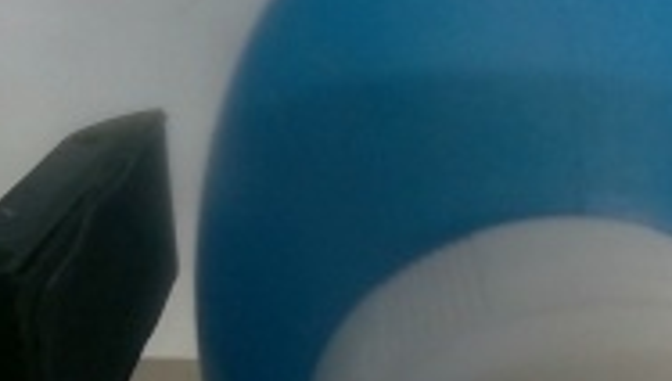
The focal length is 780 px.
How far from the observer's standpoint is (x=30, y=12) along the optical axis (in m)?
0.218

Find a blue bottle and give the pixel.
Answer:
(508, 88)

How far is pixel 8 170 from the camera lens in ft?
0.782

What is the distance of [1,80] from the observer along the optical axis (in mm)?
227

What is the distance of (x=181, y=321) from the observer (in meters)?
0.254

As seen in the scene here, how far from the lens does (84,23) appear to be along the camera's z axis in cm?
21.9

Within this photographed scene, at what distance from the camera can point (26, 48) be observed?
0.222 metres
